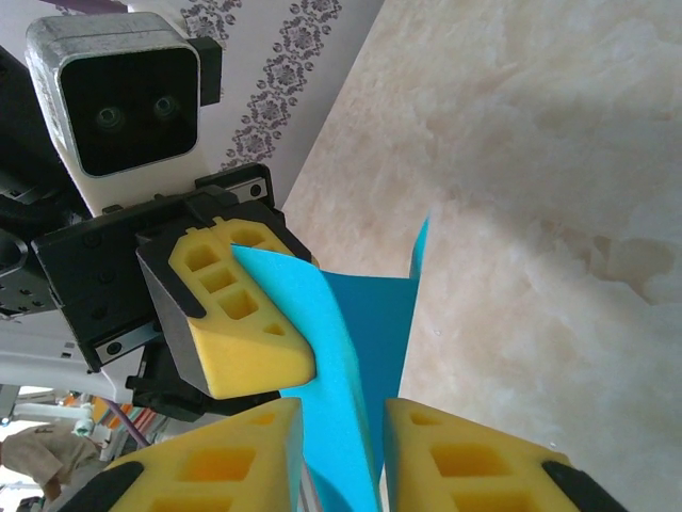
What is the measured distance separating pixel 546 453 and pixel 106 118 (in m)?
0.149

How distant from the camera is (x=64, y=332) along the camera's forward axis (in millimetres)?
406

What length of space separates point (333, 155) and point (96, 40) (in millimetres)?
456

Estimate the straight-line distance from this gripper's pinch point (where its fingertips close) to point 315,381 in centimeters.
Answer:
3.8

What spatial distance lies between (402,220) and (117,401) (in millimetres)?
332

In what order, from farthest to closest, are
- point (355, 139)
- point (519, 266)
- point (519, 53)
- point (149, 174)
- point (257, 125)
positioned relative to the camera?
point (257, 125) → point (355, 139) → point (519, 53) → point (519, 266) → point (149, 174)

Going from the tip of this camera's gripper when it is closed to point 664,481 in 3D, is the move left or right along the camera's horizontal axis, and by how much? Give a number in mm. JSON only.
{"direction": "right", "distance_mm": 128}

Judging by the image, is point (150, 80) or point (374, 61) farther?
point (374, 61)

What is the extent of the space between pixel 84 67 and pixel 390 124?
1.219 feet

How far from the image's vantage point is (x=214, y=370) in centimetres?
13.1

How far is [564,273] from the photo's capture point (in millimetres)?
229

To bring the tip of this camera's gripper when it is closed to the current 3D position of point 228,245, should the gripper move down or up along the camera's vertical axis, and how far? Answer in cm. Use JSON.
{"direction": "up", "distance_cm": 4.1}

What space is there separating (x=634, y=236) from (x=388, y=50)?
1.364 ft

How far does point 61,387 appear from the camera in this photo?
1.306 ft

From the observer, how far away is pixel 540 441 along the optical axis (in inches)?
8.33

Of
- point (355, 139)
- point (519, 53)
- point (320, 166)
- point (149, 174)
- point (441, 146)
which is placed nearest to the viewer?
point (149, 174)

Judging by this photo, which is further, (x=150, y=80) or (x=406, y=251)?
(x=406, y=251)

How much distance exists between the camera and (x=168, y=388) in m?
0.421

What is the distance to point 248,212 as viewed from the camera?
165 millimetres

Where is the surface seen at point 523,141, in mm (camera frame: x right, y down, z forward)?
(125, -81, 285)

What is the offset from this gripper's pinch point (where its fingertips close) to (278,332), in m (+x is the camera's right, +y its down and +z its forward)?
(-0.020, -0.013, 0.038)

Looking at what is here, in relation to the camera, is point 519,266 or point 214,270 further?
point 519,266

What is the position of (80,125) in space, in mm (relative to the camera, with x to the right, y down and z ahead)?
(-81, -42, 130)

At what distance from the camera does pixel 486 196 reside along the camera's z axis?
0.298 meters

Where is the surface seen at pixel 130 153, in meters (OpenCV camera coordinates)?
(-0.075, -0.038, 0.148)

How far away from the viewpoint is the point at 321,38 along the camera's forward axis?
64.6 cm

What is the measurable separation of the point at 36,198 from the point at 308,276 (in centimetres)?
16.3
